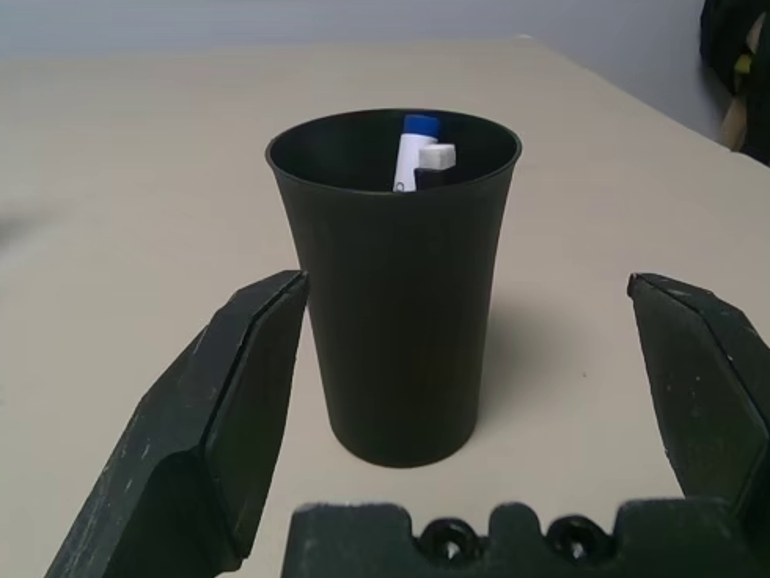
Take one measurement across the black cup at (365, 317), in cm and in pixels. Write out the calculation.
Real size ≈ 13.3 cm
Opposite edges: (345, 446), (400, 108)
Size in the image = √((400 − 345)² + (446 − 108)²) = 342 px
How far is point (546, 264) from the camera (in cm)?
36.1
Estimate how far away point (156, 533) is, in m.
0.075
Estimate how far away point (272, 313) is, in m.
0.108
